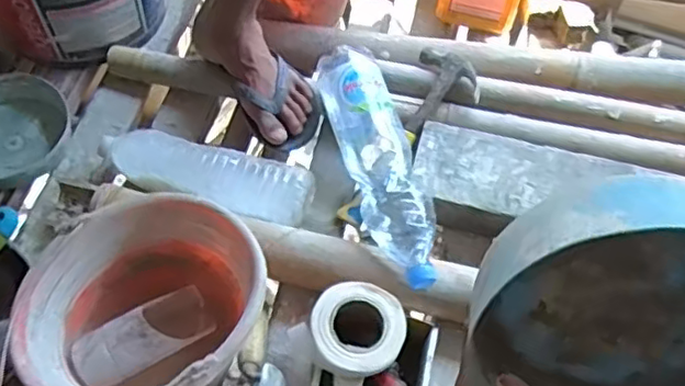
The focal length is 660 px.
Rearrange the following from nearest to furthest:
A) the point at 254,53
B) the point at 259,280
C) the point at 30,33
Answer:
1. the point at 259,280
2. the point at 254,53
3. the point at 30,33

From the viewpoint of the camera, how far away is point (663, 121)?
0.904 m

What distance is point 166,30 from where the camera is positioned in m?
1.086

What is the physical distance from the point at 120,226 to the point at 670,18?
7.687ft

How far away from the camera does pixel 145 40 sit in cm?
105.2

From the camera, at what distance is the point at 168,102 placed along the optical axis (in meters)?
1.001

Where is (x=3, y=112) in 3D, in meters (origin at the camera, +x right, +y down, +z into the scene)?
(-0.508, -0.121, 0.986)

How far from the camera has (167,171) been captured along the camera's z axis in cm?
88.3

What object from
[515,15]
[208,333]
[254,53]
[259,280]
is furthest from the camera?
[515,15]

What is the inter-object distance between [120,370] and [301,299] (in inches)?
9.24

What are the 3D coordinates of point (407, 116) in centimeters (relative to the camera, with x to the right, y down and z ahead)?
(9.0, -10.6, 90.9)

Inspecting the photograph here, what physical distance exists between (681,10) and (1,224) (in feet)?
7.946

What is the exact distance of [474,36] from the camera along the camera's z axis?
3.700 ft

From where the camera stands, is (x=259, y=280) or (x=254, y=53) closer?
(x=259, y=280)

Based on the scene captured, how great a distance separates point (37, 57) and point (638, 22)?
216.5cm

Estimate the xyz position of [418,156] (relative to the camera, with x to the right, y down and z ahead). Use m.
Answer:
(0.102, -0.049, 0.875)

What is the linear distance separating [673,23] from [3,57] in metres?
2.303

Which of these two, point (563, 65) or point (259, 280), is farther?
point (563, 65)

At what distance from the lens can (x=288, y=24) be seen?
1.007 m

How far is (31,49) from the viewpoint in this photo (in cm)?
100.2

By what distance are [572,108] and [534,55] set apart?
0.105 m

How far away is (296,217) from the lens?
2.814ft
